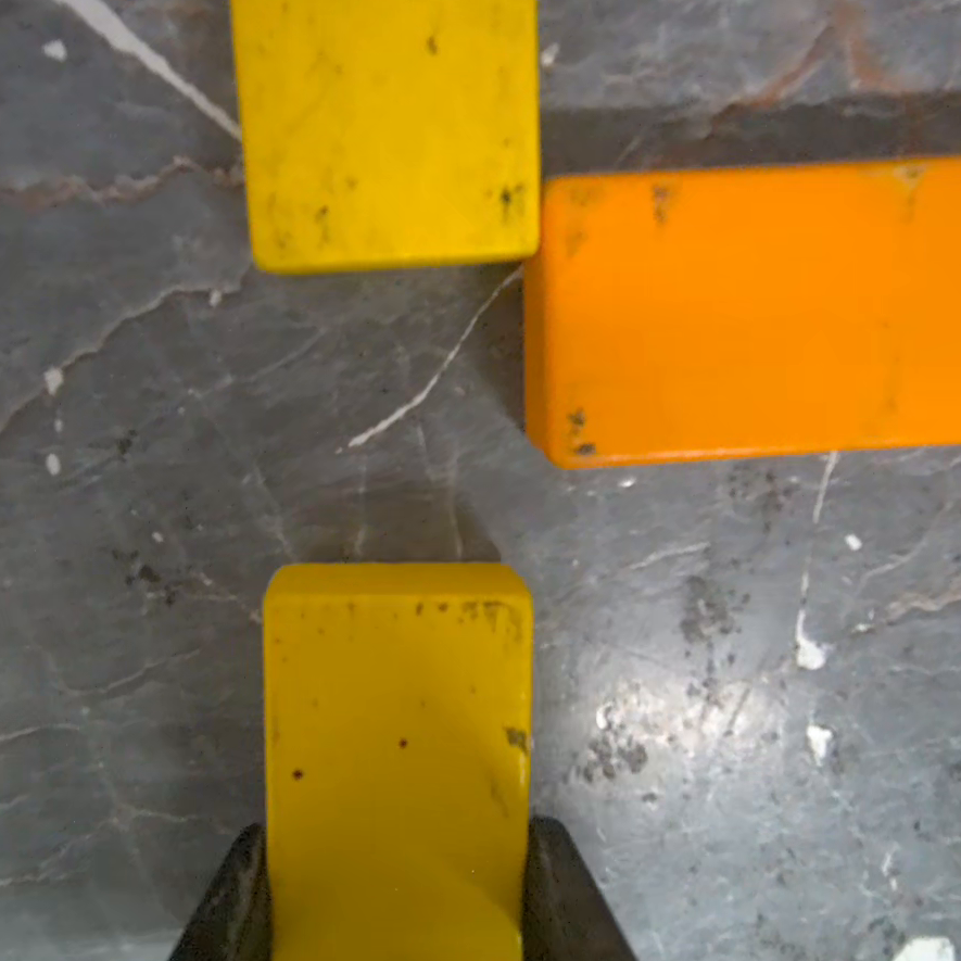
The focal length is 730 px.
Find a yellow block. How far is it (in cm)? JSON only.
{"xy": [401, 647], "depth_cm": 7.3}
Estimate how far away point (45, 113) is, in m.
0.083
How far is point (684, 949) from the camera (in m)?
0.104
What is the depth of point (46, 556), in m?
0.093
